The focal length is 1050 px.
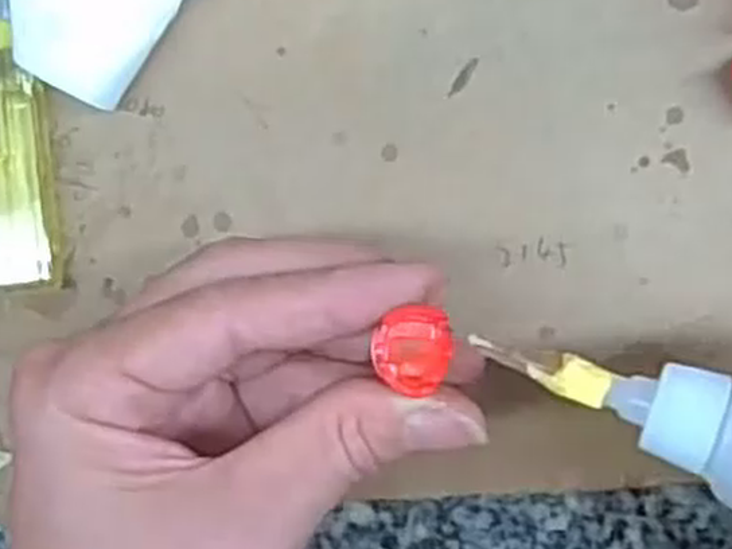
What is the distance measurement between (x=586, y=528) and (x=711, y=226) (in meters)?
0.077

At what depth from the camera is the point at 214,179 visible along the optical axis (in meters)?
0.255

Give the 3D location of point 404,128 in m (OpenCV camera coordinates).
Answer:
(0.008, -0.035, 0.255)

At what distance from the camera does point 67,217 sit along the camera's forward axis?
0.832 feet

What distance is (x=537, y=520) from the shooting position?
0.873 feet

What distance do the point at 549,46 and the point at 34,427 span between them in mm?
147

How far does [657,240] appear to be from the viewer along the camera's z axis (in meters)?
0.258

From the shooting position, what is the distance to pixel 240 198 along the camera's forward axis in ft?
0.839

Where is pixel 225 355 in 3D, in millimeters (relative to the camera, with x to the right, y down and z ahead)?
(-28, 16, 201)

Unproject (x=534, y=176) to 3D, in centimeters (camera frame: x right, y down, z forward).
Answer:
(3.8, -2.3, 25.7)

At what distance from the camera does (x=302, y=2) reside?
253 millimetres

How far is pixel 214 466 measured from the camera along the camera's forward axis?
20.3 cm

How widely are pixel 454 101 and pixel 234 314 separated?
8.6cm

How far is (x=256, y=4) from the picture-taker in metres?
0.253

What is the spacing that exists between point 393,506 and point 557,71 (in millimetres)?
112

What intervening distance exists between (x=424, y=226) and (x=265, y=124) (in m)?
0.046

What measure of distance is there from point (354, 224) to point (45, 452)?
95mm

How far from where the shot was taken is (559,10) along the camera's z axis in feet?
0.834
